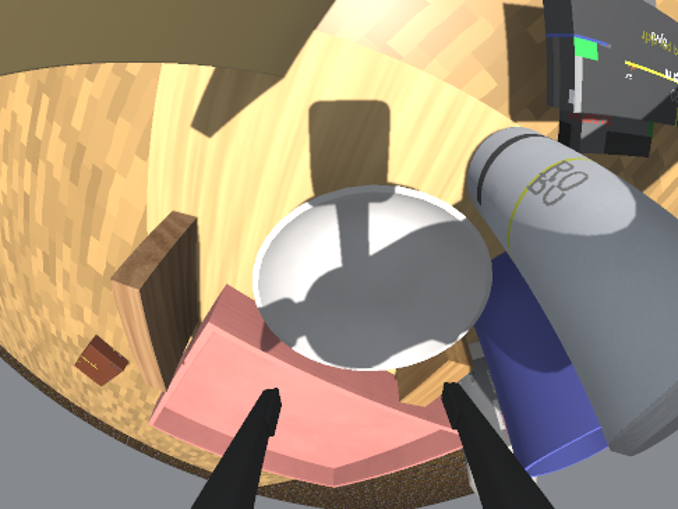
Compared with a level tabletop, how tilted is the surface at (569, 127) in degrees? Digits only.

90

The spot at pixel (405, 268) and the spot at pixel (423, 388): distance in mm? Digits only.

89

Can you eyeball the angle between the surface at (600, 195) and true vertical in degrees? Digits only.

0

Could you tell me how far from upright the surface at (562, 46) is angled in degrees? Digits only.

8

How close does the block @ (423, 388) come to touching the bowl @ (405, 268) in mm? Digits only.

6

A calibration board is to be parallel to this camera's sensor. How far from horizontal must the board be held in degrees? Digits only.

34

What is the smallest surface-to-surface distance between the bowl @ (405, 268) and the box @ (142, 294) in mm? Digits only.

42

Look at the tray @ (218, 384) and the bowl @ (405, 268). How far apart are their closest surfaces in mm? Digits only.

7

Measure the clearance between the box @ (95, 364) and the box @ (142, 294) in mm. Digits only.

132

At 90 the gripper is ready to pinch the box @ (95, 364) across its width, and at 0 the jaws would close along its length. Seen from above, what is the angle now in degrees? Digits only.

33

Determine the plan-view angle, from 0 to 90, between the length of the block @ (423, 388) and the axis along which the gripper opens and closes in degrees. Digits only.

63

